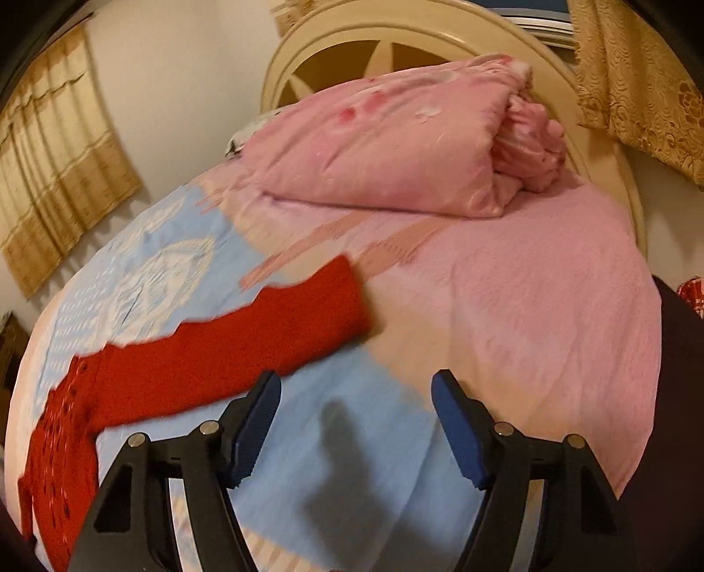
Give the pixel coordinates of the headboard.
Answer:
(396, 39)

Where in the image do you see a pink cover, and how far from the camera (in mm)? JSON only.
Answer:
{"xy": [528, 308], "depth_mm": 152}

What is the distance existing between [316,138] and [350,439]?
41.9 cm

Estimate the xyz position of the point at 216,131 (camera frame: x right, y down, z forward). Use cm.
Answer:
(-110.9, -137.8, 163.7)

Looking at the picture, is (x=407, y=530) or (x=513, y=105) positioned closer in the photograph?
(x=407, y=530)

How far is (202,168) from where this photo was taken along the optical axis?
1.75 m

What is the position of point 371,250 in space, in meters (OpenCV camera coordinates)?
(0.016, -0.052, 0.261)

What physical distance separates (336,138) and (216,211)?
371 mm

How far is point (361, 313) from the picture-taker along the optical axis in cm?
17.3

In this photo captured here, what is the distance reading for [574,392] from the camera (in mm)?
100

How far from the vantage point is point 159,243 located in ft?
1.80

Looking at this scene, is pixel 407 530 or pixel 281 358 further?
pixel 281 358

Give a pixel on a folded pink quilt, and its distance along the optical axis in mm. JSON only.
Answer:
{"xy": [396, 136], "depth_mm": 287}

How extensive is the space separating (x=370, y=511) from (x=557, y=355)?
12.8 centimetres

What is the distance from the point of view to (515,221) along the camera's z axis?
243mm

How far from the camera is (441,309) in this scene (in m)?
0.17

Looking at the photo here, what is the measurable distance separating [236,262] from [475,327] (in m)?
0.34

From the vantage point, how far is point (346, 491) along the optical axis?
109mm

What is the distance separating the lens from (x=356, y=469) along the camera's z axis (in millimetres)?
116
